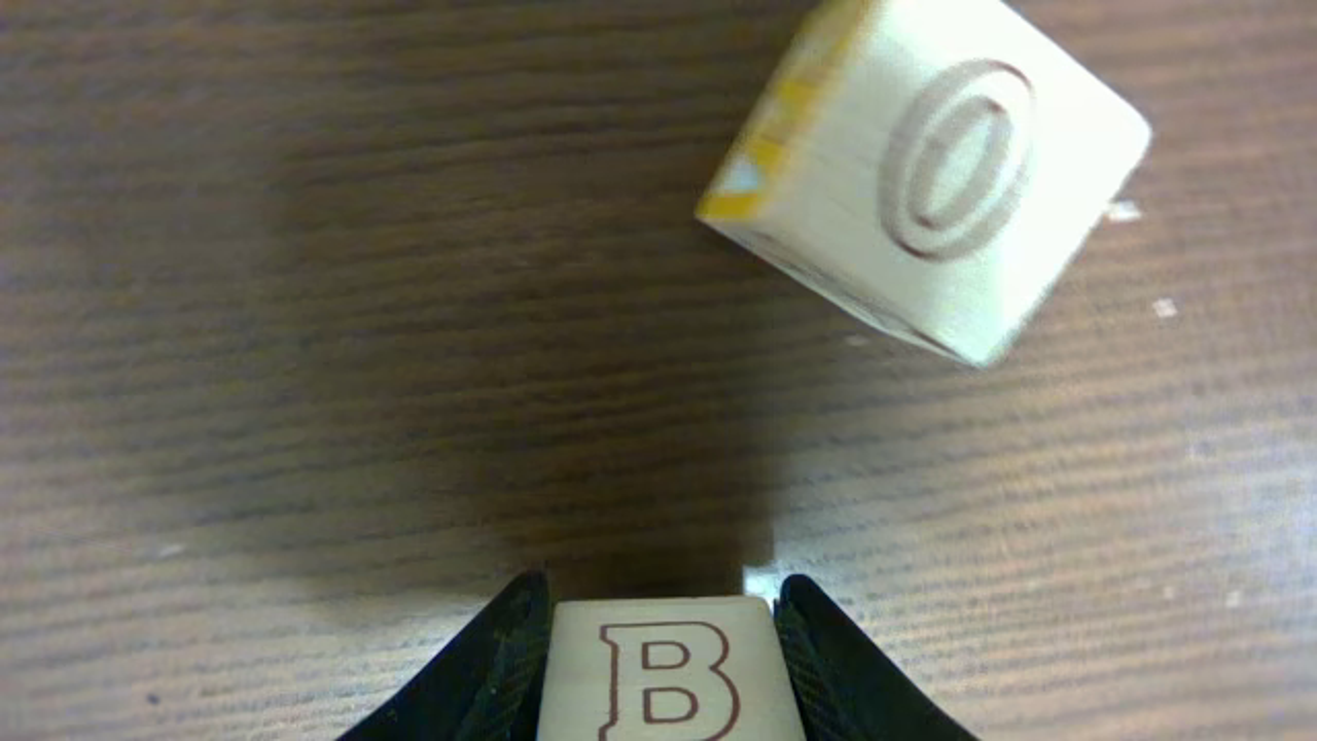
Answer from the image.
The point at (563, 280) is 0 cm above the table.
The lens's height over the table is 9 cm.
